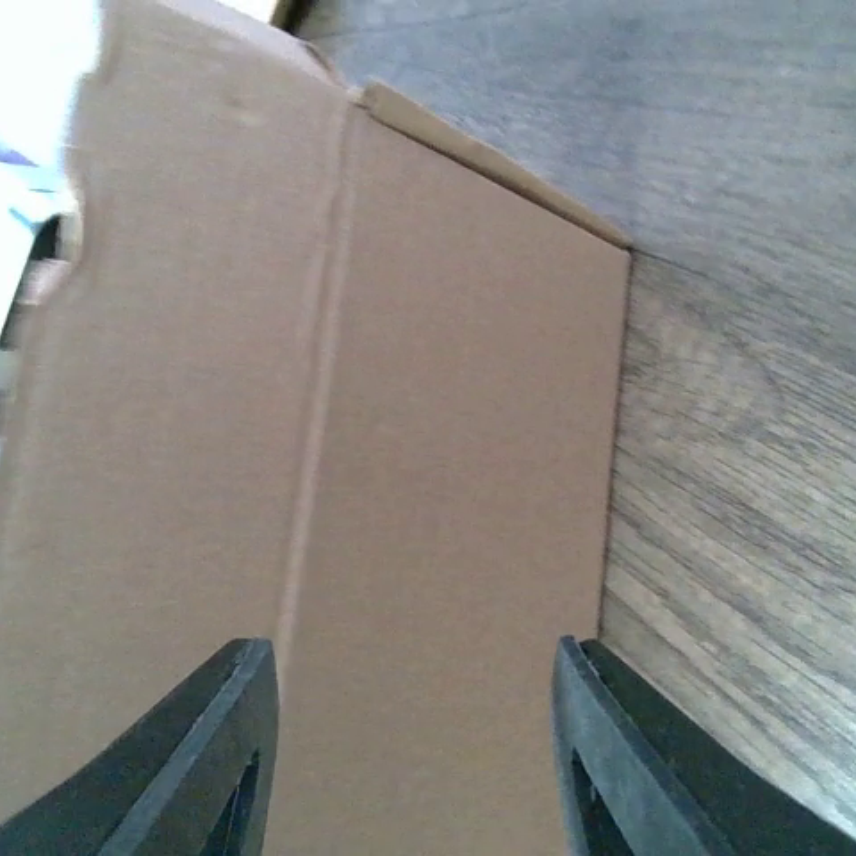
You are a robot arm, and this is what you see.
fingertips to the box near column 309, row 414: 6 centimetres.
